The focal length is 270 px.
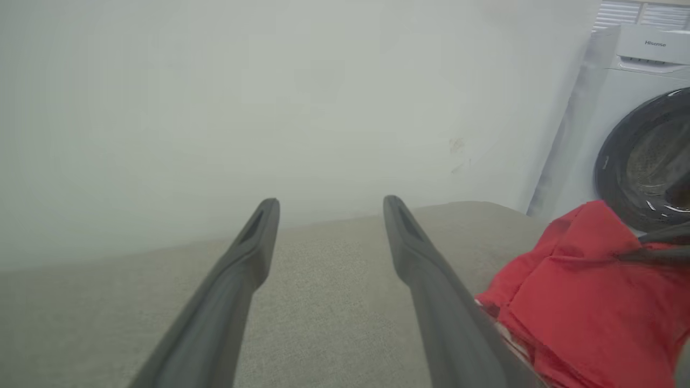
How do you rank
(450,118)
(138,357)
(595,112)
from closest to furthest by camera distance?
1. (138,357)
2. (450,118)
3. (595,112)

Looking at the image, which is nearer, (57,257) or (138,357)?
(138,357)

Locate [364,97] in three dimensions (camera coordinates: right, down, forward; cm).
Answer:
(4.5, -20.5, 61.8)

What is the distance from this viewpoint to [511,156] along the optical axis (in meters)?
0.942

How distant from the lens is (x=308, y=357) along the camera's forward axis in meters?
0.230

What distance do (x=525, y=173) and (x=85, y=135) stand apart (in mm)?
1290

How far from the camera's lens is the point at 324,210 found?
670mm

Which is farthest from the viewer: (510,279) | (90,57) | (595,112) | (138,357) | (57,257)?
(595,112)

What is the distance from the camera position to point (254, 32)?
1.571 ft

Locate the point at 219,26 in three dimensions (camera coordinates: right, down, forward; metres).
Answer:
(-0.220, -0.278, 0.452)

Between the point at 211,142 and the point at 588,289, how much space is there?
595 mm

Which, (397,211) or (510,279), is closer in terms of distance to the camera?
(397,211)

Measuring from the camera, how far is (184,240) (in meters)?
0.544

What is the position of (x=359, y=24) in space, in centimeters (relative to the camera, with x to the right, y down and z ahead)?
(3.2, -34.4, 55.8)

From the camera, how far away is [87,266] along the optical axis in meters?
0.323

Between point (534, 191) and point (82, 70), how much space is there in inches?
55.46

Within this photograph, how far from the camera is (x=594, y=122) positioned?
894 mm

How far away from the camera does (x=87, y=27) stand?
377mm

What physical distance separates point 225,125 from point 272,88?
0.118 meters

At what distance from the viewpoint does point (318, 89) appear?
0.565m

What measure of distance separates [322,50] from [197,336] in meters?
0.578

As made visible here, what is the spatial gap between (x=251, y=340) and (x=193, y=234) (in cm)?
38.9

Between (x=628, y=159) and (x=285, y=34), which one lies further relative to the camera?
(x=628, y=159)
